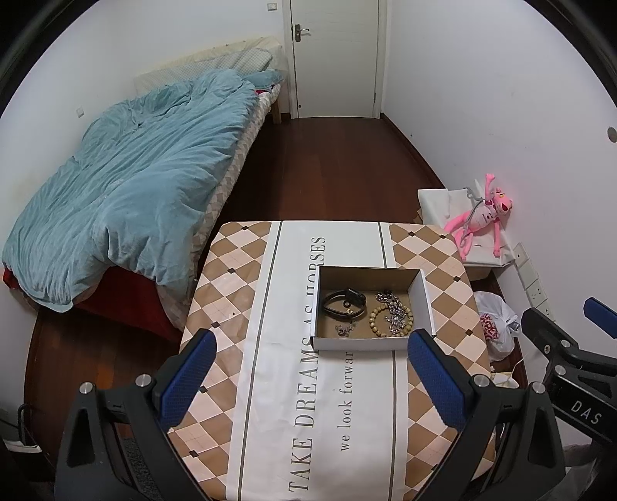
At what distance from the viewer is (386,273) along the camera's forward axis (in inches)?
15.08

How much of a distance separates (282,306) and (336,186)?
3.658ft

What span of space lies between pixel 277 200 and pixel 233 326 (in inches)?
40.51

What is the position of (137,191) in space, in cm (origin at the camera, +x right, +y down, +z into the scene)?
(-38.0, -15.5, 40.4)

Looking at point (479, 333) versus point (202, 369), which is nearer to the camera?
point (202, 369)

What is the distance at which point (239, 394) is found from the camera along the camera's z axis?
323 millimetres

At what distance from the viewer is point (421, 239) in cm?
50.0

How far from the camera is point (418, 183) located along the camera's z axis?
1401 mm

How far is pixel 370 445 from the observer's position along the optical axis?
26.7cm

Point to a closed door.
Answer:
(335, 57)

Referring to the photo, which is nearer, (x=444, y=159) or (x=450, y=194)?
(x=450, y=194)

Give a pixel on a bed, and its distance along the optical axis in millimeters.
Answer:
(127, 200), 385 millimeters

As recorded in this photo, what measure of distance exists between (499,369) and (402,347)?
0.746 meters

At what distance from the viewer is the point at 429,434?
0.264m

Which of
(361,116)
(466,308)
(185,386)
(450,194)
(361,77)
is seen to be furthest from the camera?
(361,116)

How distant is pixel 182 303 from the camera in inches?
18.91

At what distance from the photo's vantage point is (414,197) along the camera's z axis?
4.299 feet

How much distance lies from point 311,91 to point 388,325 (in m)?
2.338

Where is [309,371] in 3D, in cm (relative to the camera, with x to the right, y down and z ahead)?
(-0.1, 17.2, 34.7)
